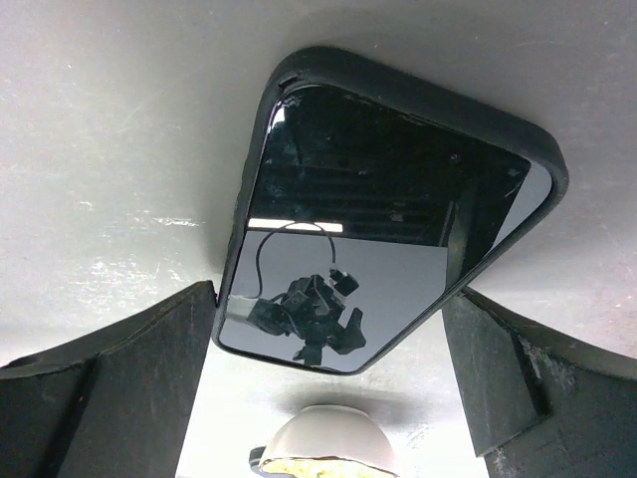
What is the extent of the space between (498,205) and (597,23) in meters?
0.041

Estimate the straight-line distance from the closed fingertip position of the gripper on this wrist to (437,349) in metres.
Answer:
0.076

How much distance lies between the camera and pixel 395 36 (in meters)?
0.079

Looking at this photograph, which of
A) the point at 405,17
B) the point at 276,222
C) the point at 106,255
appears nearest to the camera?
the point at 405,17

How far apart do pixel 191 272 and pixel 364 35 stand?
0.113 meters

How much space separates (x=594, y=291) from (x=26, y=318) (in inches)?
10.53

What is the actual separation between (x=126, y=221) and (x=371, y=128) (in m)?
0.095

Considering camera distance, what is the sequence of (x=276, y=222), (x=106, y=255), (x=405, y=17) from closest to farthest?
(x=405, y=17) → (x=276, y=222) → (x=106, y=255)

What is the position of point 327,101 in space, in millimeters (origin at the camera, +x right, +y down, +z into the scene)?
(1, -29, 82)

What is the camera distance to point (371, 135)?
3.42 inches

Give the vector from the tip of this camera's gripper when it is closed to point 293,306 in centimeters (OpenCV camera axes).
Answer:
(-1.2, 0.5, -0.6)

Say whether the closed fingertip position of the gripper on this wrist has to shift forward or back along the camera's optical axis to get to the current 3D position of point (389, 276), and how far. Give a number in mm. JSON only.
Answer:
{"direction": "back", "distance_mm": 26}

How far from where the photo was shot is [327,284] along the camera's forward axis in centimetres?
13.1

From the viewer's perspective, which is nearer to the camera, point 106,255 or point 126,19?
point 126,19

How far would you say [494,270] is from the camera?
138 mm

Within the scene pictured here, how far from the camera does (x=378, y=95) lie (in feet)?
0.263

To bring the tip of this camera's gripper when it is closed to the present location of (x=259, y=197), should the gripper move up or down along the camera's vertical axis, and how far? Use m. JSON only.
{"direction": "up", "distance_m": 0.030}

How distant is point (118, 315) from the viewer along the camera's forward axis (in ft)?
0.634

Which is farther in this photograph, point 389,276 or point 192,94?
point 389,276

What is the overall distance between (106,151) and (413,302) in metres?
0.106

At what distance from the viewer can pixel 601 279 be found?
0.447 feet

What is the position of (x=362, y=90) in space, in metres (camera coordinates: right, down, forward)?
(0.008, -0.031, 0.080)

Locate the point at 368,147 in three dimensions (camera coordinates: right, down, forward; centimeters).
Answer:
(1.0, -2.1, 8.9)

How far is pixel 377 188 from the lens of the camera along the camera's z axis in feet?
0.320

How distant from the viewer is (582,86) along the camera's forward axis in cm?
8.4

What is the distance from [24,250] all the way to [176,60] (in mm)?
119
